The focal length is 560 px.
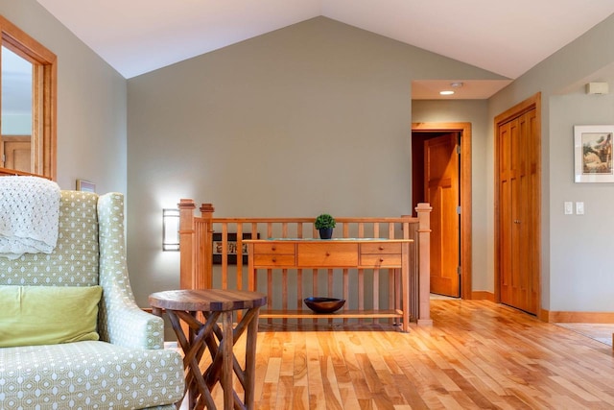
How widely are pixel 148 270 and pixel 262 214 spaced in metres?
1.34

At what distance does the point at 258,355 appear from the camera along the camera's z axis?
385cm

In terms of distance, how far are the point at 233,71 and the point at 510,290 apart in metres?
3.82

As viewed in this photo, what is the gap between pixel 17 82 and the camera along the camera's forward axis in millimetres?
4086

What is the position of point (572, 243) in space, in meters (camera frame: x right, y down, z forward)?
(2.40, 0.35, 5.09)

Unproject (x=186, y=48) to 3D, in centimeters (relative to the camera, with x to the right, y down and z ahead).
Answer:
(-122, -158, 571)

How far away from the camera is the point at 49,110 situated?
415cm

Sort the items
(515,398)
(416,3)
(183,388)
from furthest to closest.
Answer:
(416,3) → (515,398) → (183,388)

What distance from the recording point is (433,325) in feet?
16.7

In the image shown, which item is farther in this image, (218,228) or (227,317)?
(218,228)

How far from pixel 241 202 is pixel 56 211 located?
357 centimetres

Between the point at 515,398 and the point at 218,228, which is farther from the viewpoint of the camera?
the point at 218,228

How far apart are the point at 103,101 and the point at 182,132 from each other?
95 centimetres

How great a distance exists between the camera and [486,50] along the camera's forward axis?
17.9 ft

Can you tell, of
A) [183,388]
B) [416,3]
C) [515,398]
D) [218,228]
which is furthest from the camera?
[218,228]

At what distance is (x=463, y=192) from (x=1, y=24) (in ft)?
17.0

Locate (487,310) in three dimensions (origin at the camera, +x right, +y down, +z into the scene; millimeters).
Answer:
(1900, 1109, 5926)

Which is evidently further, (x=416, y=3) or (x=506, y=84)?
(x=506, y=84)

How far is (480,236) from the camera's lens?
678 cm

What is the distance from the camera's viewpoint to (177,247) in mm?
5918

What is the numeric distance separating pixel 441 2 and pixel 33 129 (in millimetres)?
3417

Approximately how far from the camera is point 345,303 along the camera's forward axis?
16.7 feet

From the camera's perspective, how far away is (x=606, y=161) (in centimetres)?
516
